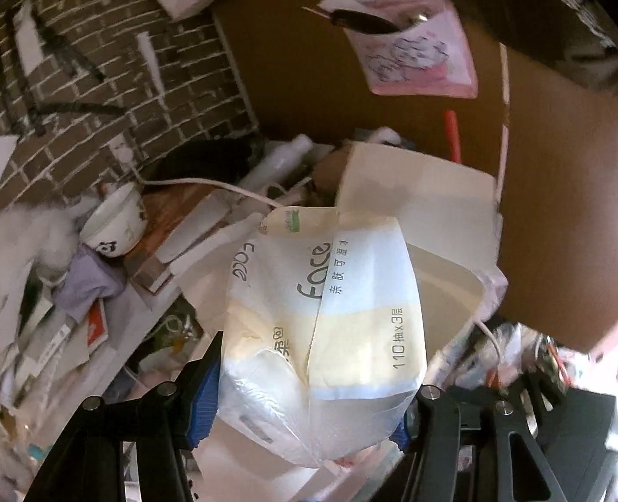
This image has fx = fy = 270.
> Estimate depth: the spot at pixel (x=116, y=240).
28.3 cm.
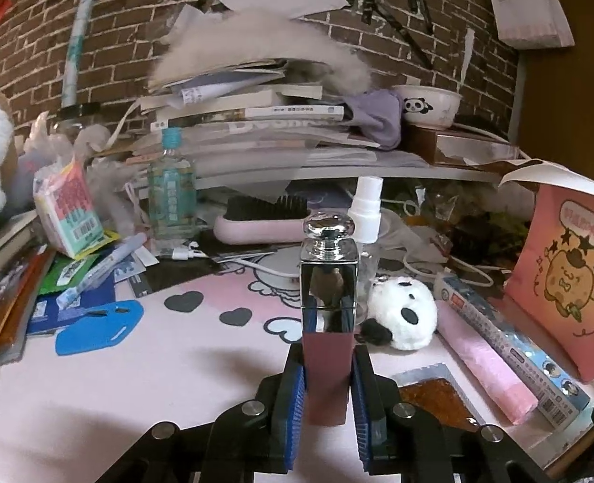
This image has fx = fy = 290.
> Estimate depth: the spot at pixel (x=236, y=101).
34.3 cm.
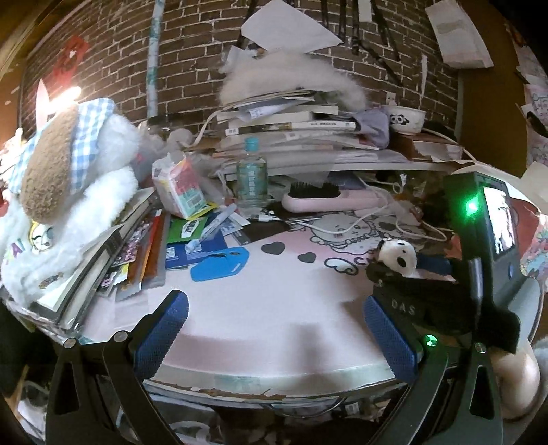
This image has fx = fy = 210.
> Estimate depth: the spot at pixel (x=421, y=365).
5.0 cm.
